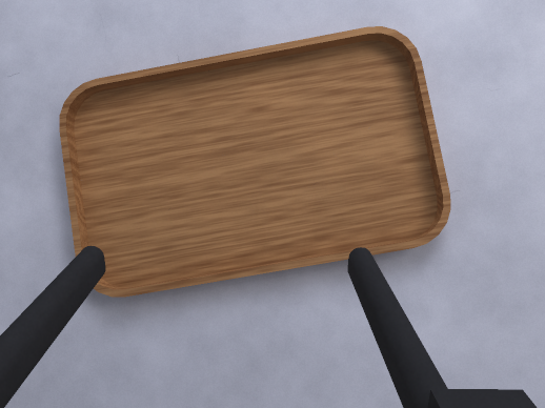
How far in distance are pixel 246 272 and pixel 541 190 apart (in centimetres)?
19.4

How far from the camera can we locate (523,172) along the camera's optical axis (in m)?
0.26

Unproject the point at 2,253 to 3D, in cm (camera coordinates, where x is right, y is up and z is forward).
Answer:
(-18.2, -3.4, 26.8)

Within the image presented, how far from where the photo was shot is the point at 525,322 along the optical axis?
25.2 centimetres

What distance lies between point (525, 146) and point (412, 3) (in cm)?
11.9

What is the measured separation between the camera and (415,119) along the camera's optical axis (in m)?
0.26

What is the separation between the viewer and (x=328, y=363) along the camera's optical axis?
256 mm

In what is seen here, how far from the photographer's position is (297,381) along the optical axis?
25.6 cm

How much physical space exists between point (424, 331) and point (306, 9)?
22.5 cm

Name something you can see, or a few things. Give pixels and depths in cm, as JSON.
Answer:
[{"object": "tray", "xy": [255, 161], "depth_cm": 26.1}]

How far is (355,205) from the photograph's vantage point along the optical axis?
257 mm

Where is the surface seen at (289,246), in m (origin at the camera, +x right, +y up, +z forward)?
(0.011, -0.027, 0.258)

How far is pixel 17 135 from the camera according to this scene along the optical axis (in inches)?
10.71

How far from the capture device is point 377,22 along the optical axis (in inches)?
10.48

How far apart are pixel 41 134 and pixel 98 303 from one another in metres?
0.12
